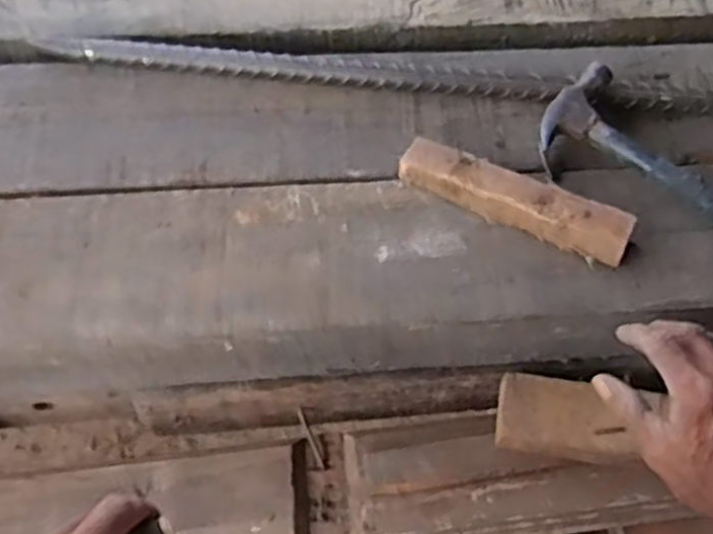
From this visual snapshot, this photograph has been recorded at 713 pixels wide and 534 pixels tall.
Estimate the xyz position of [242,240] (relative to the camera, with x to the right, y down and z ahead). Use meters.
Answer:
(-0.093, -0.022, 0.657)

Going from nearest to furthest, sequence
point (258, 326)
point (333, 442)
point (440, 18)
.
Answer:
point (258, 326), point (333, 442), point (440, 18)

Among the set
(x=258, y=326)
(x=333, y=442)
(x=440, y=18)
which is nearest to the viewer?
(x=258, y=326)

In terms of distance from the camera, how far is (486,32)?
782mm

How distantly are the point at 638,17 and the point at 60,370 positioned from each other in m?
0.63

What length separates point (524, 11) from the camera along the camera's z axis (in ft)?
2.55

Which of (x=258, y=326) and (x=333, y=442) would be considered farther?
(x=333, y=442)

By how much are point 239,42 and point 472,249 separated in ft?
1.08

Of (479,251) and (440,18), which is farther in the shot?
(440,18)

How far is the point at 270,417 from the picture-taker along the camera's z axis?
2.358 ft

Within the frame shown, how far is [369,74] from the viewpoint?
0.73 metres

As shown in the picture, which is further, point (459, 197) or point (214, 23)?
point (214, 23)

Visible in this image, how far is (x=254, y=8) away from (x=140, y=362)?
1.231ft

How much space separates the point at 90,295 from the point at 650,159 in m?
0.47

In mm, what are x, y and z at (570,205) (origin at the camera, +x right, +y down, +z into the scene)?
(174, -50, 625)

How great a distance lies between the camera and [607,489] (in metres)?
0.65

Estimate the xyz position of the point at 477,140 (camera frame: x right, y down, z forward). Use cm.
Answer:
(11.1, -11.6, 70.9)

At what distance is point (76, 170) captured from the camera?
711 millimetres

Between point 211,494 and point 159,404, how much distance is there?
87mm

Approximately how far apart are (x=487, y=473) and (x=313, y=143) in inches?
12.88

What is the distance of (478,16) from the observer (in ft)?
2.56

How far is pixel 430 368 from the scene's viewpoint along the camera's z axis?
0.68 m

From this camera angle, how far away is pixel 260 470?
677 mm
